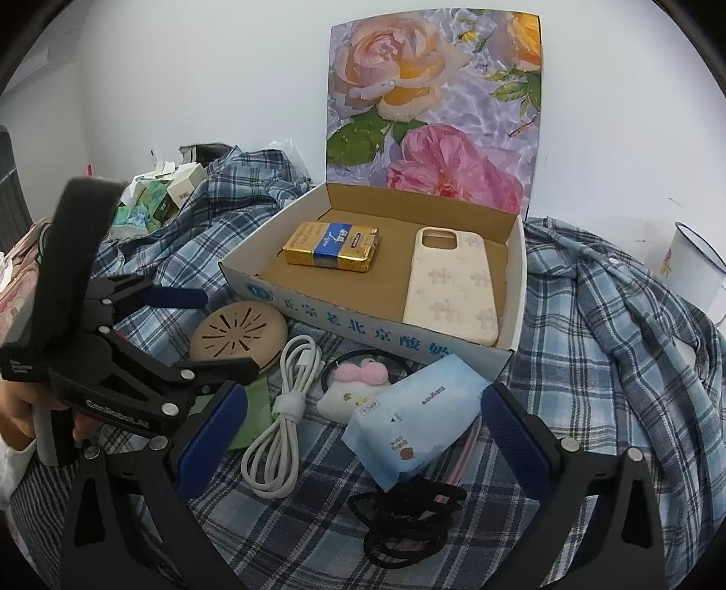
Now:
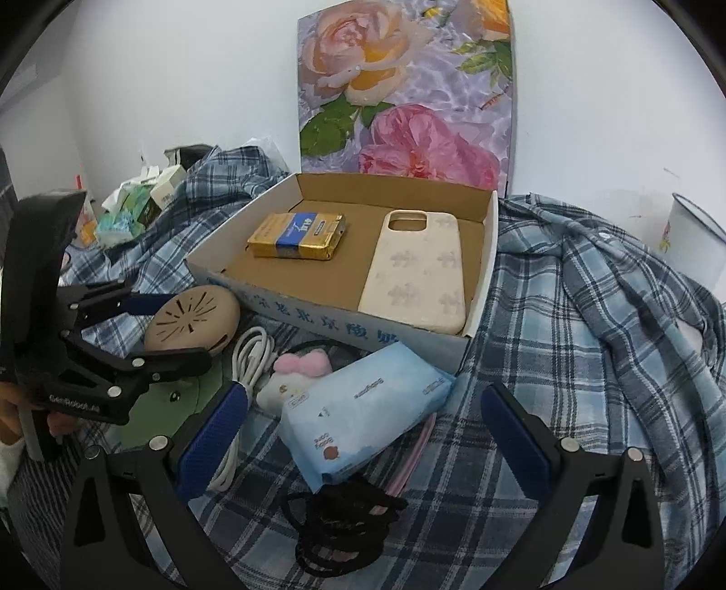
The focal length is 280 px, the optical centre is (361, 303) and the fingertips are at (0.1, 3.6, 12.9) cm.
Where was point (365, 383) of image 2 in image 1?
[429, 391]
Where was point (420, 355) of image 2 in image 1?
[471, 366]
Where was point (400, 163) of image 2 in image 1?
[429, 180]
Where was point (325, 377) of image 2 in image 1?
[390, 386]
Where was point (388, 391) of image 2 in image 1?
[450, 398]
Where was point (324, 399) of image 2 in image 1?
[394, 405]
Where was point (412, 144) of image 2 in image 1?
[441, 163]
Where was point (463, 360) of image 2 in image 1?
[501, 370]
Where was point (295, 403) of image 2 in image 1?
[367, 410]
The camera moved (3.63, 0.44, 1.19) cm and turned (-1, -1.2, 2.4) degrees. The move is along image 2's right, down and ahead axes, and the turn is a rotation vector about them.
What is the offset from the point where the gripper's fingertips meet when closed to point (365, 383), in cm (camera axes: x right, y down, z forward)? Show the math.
In image 1: (429, 391)
Lens distortion: small
Without the rotation = (429, 391) rotated by (1, 1.2, -2.4) degrees = (438, 383)
Parallax in x = 438 − 365 = 73 px
Pixels from centre = 438 − 361 = 77 px
Depth = (focal length × move right − pixels from centre × move ahead) ÷ parallax = (280 × 3.63 − 77 × 1.19) ÷ 73 = (1016.4 − 91.63) ÷ 73 = 924.77 ÷ 73 = 12.7 cm
Right of the camera = (x − centre x) × depth ÷ focal length = (365 − 361) × 12.7 ÷ 280 = 0.2 cm
Down from the camera = (y − centre y) × depth ÷ focal length = (383 − 303) × 12.7 ÷ 280 = 3.6 cm
From the fingertips = (right, down, depth) − fingertips = (0.2, 3.6, 12.7) − (0.1, 3.6, 12.9) = (0.1, 0.0, -0.2) cm
Between the fingers? yes
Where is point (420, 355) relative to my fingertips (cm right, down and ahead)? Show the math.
In image 1: (471, 366)
Lens distortion: too large to triangulate
Estimated depth ≈ 13.6 cm
Right of the camera ≈ 3.0 cm
Down from the camera ≈ 2.6 cm
From the fingertips = (right, down, depth) − fingertips = (3.0, 2.6, 13.6) − (0.1, 3.6, 12.9) = (2.9, -1.0, 0.7) cm
Between the fingers? maybe
